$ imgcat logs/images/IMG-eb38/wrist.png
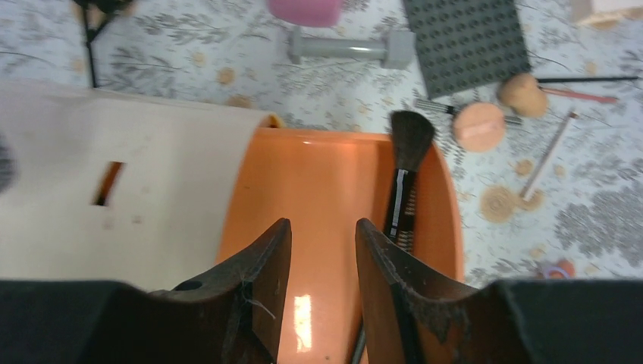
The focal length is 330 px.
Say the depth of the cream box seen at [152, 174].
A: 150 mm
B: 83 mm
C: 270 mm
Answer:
A: 150 mm
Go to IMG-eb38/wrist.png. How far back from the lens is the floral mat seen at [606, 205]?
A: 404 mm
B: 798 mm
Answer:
A: 404 mm
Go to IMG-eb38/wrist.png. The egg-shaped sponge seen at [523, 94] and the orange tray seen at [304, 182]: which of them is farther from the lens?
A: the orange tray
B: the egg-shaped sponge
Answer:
B: the egg-shaped sponge
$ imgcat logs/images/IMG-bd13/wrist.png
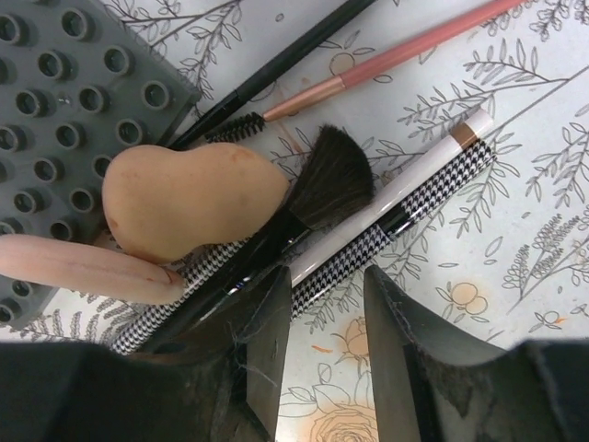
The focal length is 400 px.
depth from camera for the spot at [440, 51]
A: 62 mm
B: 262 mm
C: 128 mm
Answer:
C: 128 mm
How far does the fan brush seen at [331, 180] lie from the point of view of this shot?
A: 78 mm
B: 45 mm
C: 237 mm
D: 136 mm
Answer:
D: 136 mm
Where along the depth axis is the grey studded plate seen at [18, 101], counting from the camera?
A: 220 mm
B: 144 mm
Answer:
B: 144 mm
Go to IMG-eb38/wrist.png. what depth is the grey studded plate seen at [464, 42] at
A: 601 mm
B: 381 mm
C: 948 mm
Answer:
B: 381 mm
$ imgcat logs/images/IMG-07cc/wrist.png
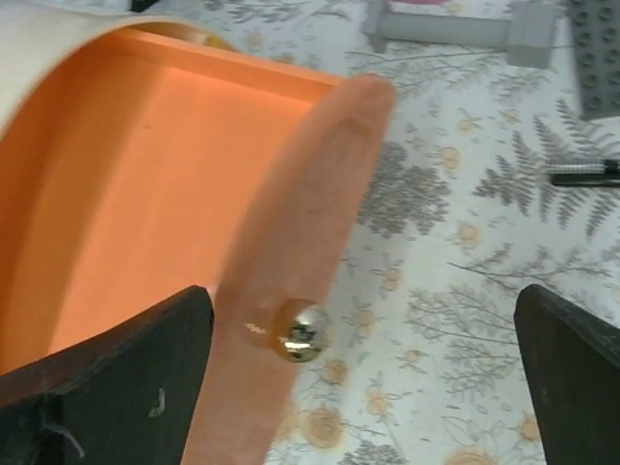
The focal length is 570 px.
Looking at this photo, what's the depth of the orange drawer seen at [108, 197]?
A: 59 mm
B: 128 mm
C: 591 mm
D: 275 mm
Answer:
D: 275 mm
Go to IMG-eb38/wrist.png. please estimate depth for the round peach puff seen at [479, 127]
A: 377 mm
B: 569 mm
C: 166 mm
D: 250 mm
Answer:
A: 377 mm
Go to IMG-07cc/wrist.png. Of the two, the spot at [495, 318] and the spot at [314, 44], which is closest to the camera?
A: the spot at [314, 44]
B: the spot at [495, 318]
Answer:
B: the spot at [495, 318]
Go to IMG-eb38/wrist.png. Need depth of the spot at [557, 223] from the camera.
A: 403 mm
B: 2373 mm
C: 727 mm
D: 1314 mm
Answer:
A: 403 mm
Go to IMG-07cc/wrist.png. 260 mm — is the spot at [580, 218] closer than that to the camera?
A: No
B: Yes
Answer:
A: No
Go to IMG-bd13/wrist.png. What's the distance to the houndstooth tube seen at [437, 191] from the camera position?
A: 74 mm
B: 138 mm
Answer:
B: 138 mm
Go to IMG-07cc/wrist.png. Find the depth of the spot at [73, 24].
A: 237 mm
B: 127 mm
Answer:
A: 237 mm
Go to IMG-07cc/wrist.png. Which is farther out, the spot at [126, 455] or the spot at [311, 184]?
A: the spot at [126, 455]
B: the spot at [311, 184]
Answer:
B: the spot at [311, 184]
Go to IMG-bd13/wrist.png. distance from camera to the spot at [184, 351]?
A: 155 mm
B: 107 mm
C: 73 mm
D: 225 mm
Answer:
C: 73 mm
